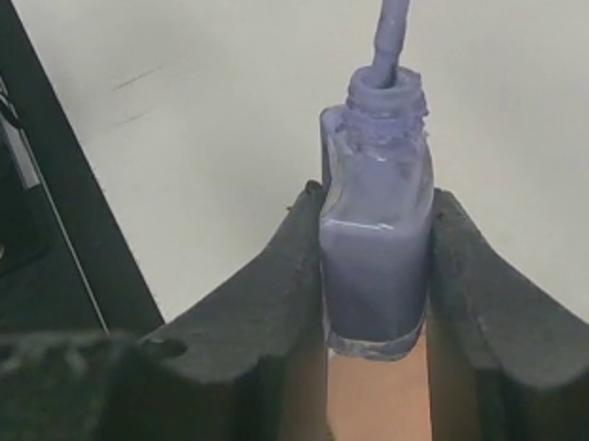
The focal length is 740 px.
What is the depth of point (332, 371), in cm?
44.6
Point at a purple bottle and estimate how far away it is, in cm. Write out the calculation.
Pixel: (377, 226)
Opposite edges: (322, 149), (428, 151)
Span in pixels = √((428 − 322)² + (151 − 149)²) = 106 px
Physical span ≈ 1.8 cm
Distance from the camera = focal length × physical span ÷ span in pixels = 740 × 1.8 ÷ 106 = 12.6 cm
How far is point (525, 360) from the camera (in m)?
0.070
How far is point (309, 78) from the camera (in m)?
0.637
